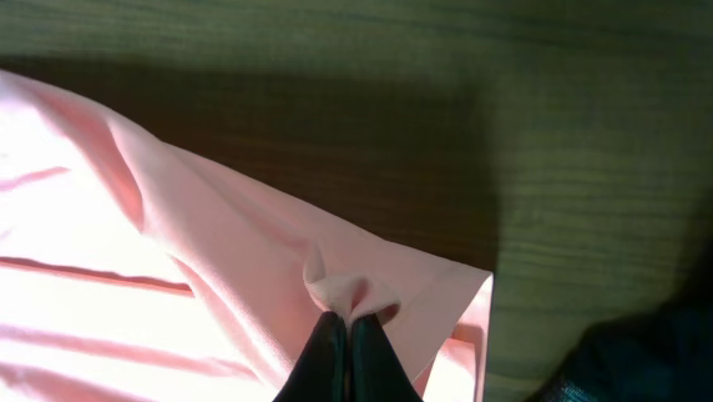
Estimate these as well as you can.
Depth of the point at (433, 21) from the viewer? 20.7 cm
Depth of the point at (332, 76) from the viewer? 21.8 cm
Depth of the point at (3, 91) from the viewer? 23.8 cm
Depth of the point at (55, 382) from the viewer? 26.7 cm
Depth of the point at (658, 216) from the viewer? 20.4 cm
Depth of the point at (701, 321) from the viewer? 18.7 cm
